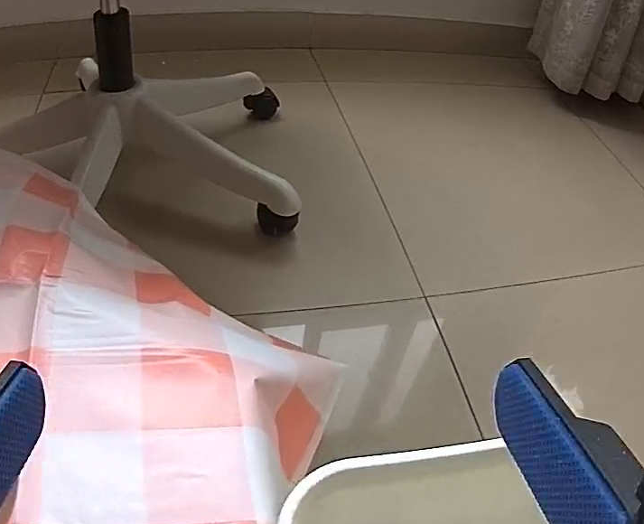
Q: Could you estimate how far pixel (627, 105) is from the camera? (Unit: centimetres)
A: Approximately 129.3 centimeters
Q: Does the gap between the lens and the white trash bin at (319, 491) exceed 69 centimeters? Write 1 for yes and 0 for no.
A: 0
Q: Checking: how far is pixel (342, 313) from my camera right now? (Unit: centimetres)
A: Approximately 71.1 centimeters
